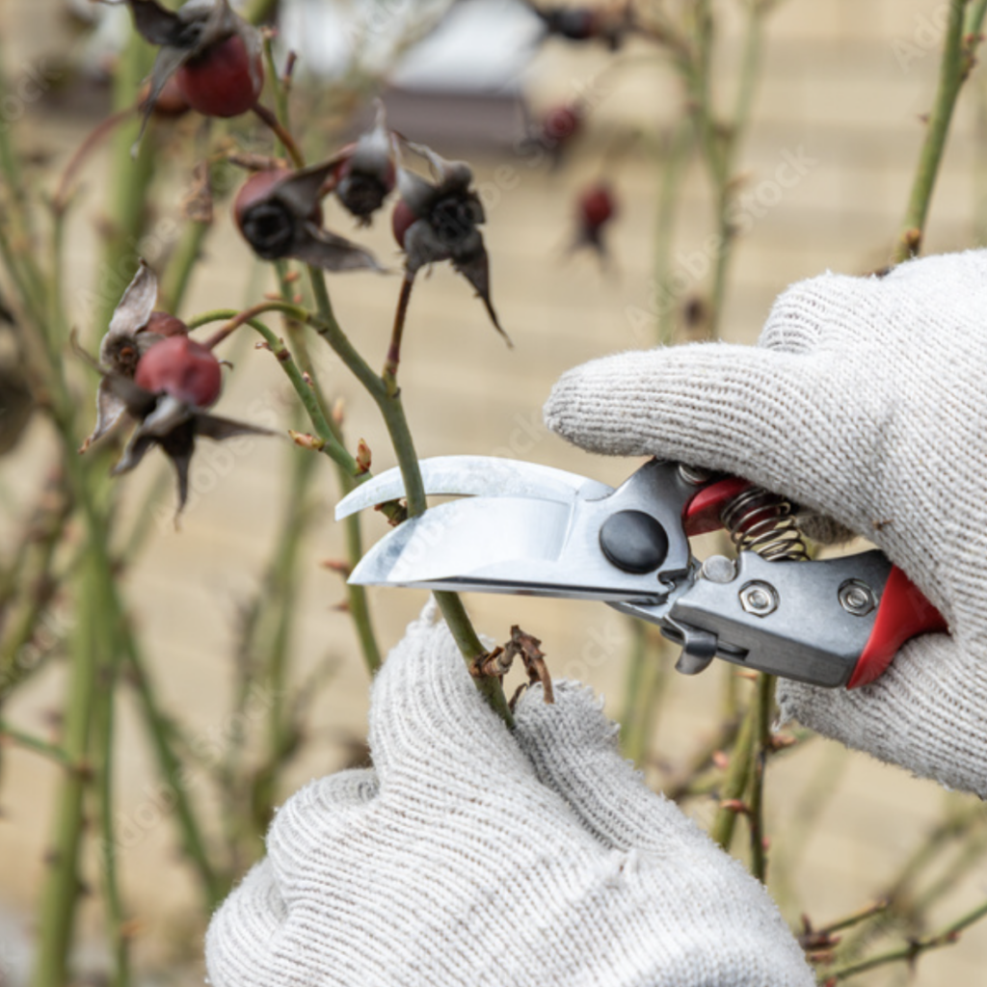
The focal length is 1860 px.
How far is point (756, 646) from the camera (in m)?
0.352
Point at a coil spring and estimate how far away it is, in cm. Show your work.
Position in the image: (764, 526)
Opposite edges: (731, 501), (809, 558)
Span in the image = √((809 − 731)² + (558 − 501)²) = 97 px
Actual span ≈ 1.9 cm
Distance from the camera = focal length × actual span ÷ span in the image = 1860 × 1.9 ÷ 97 = 36.4 cm
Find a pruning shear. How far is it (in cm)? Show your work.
Position in the image: (652, 565)
Opposite edges: (340, 500), (943, 628)
Span in the image = √((943 − 340)² + (628 − 500)²) = 616 px
Actual span ≈ 11.8 cm
Distance from the camera = focal length × actual span ÷ span in the image = 1860 × 11.8 ÷ 616 = 35.6 cm
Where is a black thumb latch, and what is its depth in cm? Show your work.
Position in the image: (633, 541)
Opposite edges: (603, 524), (664, 559)
Span in the image = √((664 − 603)² + (559 − 524)²) = 70 px
Actual span ≈ 1.3 cm
Distance from the camera = focal length × actual span ÷ span in the image = 1860 × 1.3 ÷ 70 = 34.5 cm
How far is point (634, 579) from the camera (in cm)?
35.4
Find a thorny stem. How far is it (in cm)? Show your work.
Position in the image: (408, 476)
Opposite edges: (309, 266), (510, 725)
Span in the image = √((510 − 309)² + (725 − 266)²) = 501 px
Actual span ≈ 8.8 cm
Distance from the camera = focal length × actual span ÷ span in the image = 1860 × 8.8 ÷ 501 = 32.7 cm
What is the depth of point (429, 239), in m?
0.295
